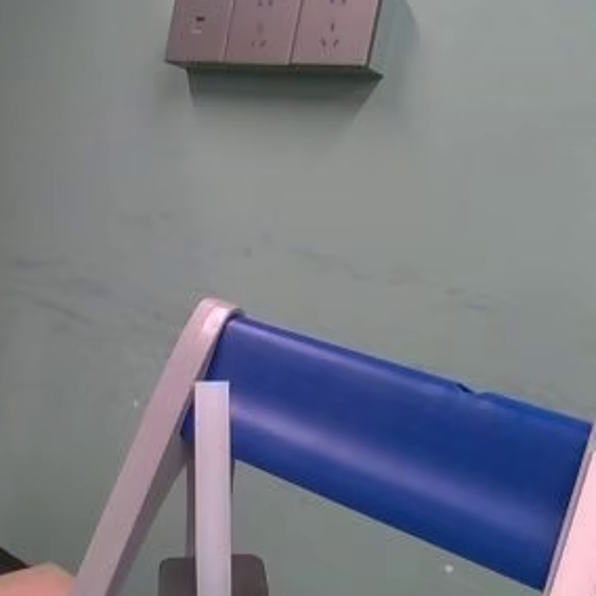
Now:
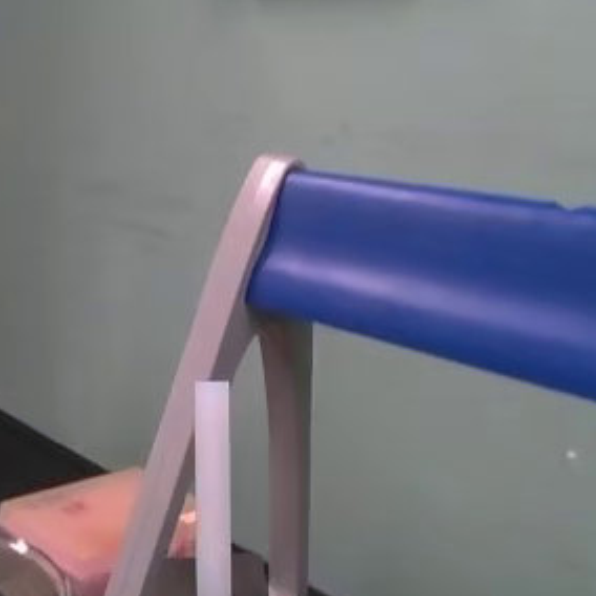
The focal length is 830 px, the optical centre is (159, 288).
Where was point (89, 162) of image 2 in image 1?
[14, 237]
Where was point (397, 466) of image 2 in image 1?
[289, 566]
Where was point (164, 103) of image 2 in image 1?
[95, 192]
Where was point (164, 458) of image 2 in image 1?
[94, 575]
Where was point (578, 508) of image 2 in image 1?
out of view
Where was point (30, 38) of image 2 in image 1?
out of view
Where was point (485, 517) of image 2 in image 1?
out of view
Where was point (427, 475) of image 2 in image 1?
[316, 577]
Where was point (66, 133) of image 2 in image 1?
out of view
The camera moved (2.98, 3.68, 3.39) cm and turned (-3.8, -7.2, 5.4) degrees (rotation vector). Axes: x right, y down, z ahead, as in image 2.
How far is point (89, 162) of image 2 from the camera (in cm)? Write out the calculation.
In image 1: (14, 237)
Lens distortion: small
With the camera's turn undone = (14, 237) rotated by (3.8, 7.2, -5.4) degrees = (112, 191)
Shift in y = 191 − 162 = 29 px
Pixels from centre = 191 − 288 = -97 px
Depth = (focal length × move down − pixels from centre × move ahead) / shift = (830 × 3.68 − (-97) × 3.39) / 29 = (3054.4 − (-328.83)) / 29 = 3383.23 / 29 = 116.7 cm
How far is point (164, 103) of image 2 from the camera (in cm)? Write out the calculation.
In image 1: (95, 192)
Lens distortion: small
With the camera's turn undone = (95, 192) rotated by (3.8, 7.2, -5.4) degrees = (188, 138)
Shift in y = 138 − 103 = 35 px
Pixels from centre = 138 − 288 = -150 px
Depth = (focal length × move down − pixels from centre × move ahead) / shift = (830 × 3.68 − (-150) × 3.39) / 35 = (3054.4 − (-508.5)) / 35 = 3562.9 / 35 = 101.8 cm
